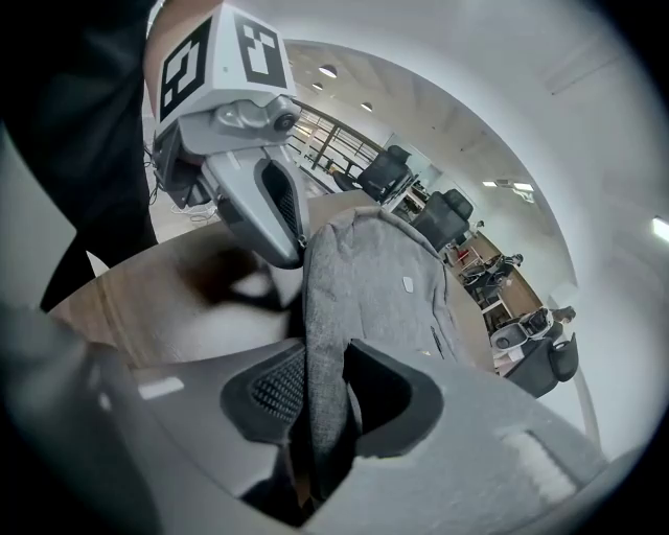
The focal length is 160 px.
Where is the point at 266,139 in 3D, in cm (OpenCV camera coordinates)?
(-5.6, -10.0, 10.6)

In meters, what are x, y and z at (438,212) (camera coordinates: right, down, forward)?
(1.027, -0.472, 1.350)

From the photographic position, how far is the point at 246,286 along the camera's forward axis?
0.535ft

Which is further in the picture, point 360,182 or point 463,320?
point 360,182

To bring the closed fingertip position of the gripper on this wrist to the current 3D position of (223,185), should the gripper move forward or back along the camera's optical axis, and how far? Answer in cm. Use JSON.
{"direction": "back", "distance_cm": 2.3}

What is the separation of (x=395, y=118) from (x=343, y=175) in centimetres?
477.9

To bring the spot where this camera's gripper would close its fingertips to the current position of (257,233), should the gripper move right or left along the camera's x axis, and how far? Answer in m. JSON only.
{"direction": "left", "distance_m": 0.047}

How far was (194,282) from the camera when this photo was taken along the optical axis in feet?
0.438

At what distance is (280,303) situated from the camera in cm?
17.3

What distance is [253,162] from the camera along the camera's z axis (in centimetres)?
9.9

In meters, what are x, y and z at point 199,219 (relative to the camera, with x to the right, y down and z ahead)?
(-1.008, -0.307, 0.959)

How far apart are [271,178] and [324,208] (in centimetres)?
23.9

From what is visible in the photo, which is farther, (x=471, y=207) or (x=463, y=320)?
(x=471, y=207)

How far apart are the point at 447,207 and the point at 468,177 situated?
16.961 feet

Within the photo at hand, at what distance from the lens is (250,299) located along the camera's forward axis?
15.7 cm

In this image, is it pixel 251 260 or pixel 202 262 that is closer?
pixel 202 262

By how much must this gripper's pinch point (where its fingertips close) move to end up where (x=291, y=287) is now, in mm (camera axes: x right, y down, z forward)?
(-46, -19, 86)

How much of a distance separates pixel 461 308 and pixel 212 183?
25.41 inches

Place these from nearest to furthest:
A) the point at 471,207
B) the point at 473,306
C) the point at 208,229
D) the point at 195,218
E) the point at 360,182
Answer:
the point at 208,229
the point at 473,306
the point at 195,218
the point at 471,207
the point at 360,182

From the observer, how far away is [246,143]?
0.092 meters

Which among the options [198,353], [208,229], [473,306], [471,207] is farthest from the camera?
[471,207]

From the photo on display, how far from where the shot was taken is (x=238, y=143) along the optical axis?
0.285 feet

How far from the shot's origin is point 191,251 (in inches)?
5.91

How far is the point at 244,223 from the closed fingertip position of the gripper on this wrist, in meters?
0.097

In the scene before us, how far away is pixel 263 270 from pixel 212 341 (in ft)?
0.325

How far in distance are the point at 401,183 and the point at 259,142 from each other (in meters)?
2.212

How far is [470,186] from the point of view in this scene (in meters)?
4.229
